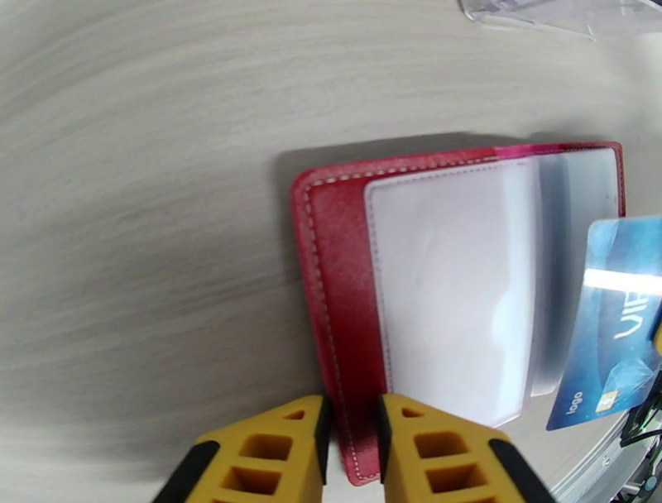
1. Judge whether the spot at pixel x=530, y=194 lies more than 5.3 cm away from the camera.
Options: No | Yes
Yes
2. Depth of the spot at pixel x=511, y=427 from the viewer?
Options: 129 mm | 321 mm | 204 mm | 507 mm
129 mm
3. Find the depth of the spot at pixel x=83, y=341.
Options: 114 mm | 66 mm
66 mm
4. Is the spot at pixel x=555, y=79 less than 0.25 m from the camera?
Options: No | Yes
Yes
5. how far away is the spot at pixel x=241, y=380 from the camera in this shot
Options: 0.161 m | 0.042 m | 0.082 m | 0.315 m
0.082 m
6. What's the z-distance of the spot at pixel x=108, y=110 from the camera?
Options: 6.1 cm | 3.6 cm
6.1 cm
